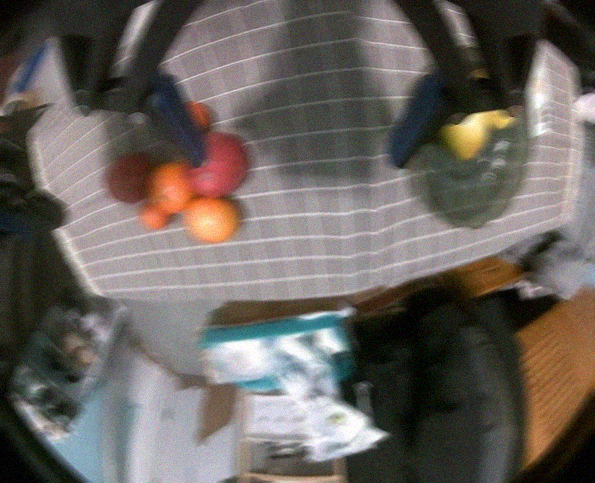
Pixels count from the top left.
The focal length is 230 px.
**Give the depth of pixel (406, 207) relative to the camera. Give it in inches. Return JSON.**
{"estimate_in": 10.7}

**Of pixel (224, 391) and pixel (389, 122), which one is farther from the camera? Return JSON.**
{"estimate": "pixel (224, 391)"}

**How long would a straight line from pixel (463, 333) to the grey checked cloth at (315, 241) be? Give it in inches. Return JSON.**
{"estimate_in": 17.4}

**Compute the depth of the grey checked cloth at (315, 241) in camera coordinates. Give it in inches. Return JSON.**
{"estimate_in": 11.7}

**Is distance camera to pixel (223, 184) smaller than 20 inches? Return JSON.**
{"estimate": true}

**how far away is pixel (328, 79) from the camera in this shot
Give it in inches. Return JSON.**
{"estimate_in": 7.5}

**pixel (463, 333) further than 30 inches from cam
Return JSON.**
{"estimate": false}

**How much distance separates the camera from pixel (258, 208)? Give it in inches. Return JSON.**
{"estimate_in": 11.2}

